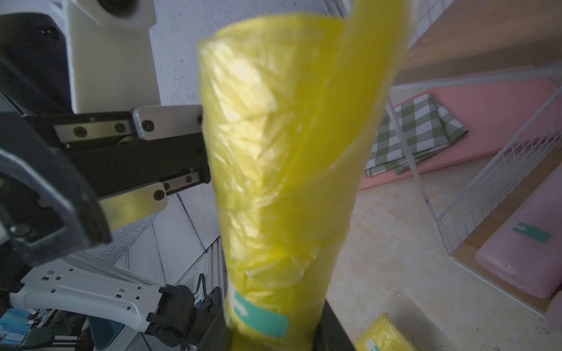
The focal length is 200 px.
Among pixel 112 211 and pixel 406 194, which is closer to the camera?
pixel 112 211

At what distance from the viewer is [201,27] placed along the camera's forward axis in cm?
47.7

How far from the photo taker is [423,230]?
28.5 centimetres

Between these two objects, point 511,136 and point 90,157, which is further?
point 511,136

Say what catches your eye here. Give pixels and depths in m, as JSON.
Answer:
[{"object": "folded green-checked cloth", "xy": [416, 133], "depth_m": 0.370}, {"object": "pink tray", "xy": [486, 115], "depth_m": 0.313}]

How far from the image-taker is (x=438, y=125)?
34.4 centimetres

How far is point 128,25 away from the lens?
107mm

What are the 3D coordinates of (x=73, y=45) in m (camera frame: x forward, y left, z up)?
(0.101, 0.105, 0.068)

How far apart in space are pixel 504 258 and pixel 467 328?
0.08 m

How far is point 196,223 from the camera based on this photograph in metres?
0.67

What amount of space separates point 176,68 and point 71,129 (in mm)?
477

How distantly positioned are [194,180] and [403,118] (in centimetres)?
43.6

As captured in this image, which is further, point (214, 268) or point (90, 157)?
point (214, 268)

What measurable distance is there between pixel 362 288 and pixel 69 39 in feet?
1.22

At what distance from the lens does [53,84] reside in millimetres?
138

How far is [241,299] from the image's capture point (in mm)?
63

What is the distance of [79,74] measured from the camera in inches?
4.18

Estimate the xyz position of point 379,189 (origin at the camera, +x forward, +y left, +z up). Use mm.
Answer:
(375, -194, -5)
